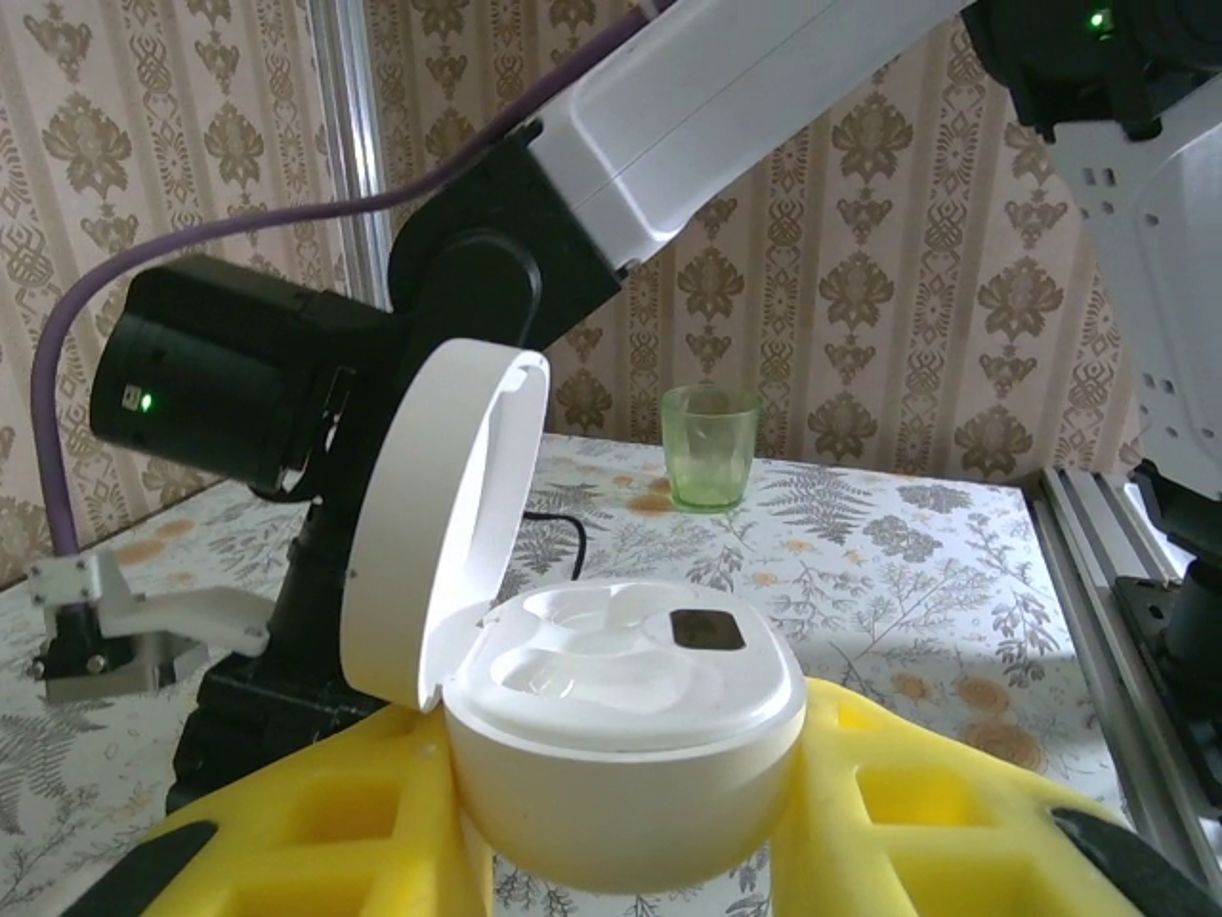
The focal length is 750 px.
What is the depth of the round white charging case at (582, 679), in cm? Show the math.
Physical span ≈ 5.2 cm
Edge pixels: (383, 445), (738, 862)
Span in the image = √((738 − 383)² + (862 − 445)²) = 548 px
Distance = focal length × physical span / span in the image = 750 × 5.2 / 548 = 7.1 cm
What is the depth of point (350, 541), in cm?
25.3
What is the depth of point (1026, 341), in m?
0.67
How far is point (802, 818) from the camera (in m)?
0.07
